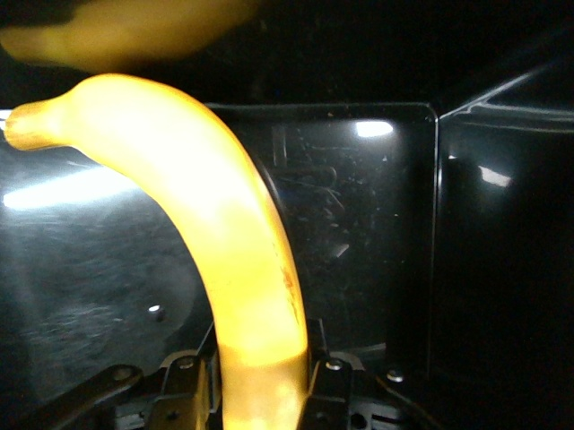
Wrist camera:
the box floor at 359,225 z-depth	179mm.
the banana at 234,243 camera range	110mm.
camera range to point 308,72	130mm.
